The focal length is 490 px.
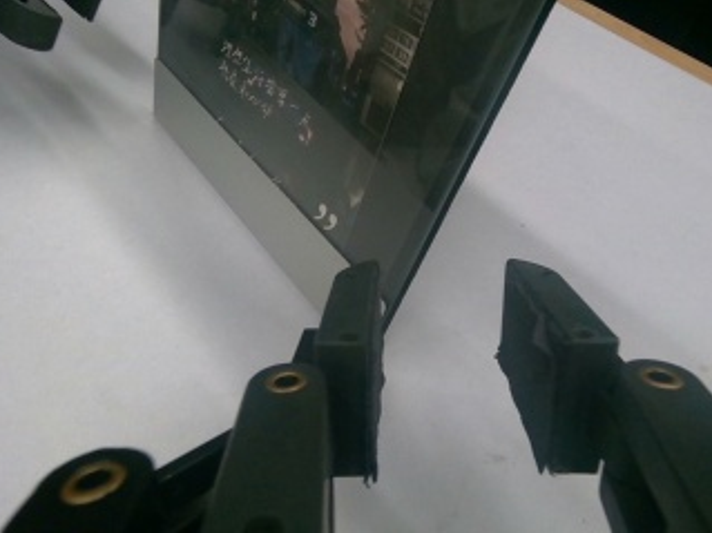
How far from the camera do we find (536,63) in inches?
12.50

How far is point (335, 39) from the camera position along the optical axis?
0.442 ft

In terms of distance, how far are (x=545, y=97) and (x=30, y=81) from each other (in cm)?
27.3

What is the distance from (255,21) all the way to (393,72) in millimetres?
62

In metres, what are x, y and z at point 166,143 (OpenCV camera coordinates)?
(-0.083, -0.054, 0.222)

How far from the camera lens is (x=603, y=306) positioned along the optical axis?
0.192m

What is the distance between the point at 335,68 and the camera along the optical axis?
5.40 inches

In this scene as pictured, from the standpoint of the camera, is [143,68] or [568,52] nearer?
[143,68]

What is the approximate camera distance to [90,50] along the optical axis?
0.259m

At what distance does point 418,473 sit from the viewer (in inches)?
5.65

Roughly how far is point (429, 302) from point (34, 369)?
12.8 cm

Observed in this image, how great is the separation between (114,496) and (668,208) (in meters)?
0.268

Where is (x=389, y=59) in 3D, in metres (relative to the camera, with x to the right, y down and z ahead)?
(0.009, -0.053, 0.122)

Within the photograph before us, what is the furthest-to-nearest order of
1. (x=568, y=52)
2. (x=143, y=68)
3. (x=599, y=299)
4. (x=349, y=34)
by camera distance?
(x=568, y=52)
(x=143, y=68)
(x=599, y=299)
(x=349, y=34)

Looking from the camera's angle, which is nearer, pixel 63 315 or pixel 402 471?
pixel 402 471

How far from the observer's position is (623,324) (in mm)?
187

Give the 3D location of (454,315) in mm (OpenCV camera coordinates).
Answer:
(38, 19, 181)

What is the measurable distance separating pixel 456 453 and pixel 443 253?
0.082 m

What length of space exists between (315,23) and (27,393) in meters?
0.134

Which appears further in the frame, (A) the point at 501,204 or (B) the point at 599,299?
(A) the point at 501,204

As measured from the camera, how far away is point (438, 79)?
113mm

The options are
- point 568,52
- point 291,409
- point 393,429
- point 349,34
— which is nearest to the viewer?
point 291,409

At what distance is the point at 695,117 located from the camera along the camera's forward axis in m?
0.300
